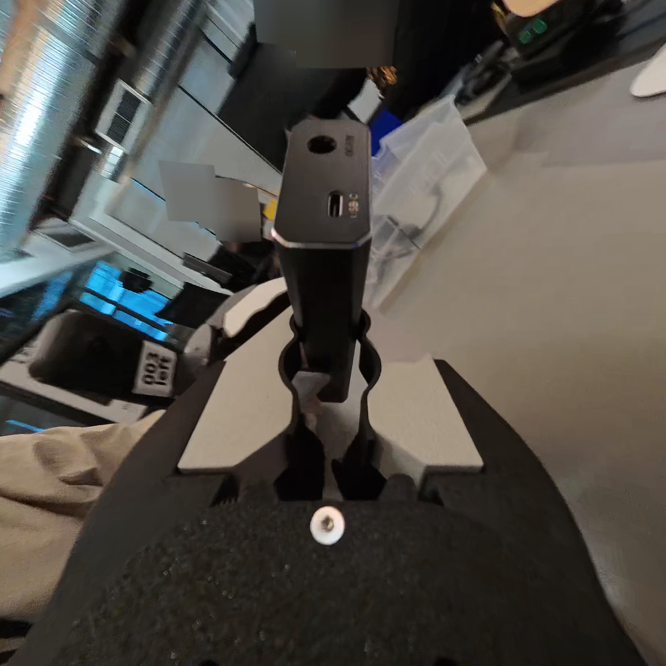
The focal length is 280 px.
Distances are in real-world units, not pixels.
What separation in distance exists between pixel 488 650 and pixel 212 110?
5.679 metres

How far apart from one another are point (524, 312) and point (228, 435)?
0.788 ft

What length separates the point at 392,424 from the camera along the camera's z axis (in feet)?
0.237

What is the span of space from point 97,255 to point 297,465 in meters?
5.207

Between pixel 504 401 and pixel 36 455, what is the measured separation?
0.485 meters

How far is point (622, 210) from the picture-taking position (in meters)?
0.205

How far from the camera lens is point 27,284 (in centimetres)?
295.7

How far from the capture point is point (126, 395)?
7.42 inches

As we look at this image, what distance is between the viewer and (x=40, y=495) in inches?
11.70

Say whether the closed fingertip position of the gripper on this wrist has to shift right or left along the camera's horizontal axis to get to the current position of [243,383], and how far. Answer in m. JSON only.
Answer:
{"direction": "left", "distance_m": 0.026}

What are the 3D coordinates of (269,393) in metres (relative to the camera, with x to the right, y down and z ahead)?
(-0.019, 0.018, 0.081)

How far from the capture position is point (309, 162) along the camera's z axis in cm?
7.5

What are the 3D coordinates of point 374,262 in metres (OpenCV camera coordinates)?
(0.056, -0.097, 0.381)

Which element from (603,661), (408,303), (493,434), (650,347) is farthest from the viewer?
(408,303)

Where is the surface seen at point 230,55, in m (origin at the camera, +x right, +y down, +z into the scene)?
(-1.457, -3.948, 3.973)

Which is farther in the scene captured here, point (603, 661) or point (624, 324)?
point (624, 324)

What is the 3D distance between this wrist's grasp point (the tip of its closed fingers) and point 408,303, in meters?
0.228

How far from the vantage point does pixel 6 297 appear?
3.264m

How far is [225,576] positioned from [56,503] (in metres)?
0.410

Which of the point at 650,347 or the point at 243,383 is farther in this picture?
the point at 650,347

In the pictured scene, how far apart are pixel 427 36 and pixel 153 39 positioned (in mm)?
4191

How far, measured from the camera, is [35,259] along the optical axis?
3.194 meters

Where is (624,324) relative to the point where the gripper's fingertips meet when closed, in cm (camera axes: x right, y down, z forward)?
(17.6, 1.0, 1.6)

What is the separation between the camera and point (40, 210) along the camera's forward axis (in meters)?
3.736

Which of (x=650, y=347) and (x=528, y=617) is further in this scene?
(x=650, y=347)

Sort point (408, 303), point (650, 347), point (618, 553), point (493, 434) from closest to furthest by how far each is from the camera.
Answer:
point (493, 434) → point (618, 553) → point (650, 347) → point (408, 303)

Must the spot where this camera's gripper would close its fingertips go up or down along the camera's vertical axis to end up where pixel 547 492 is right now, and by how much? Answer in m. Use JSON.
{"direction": "down", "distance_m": 0.048}
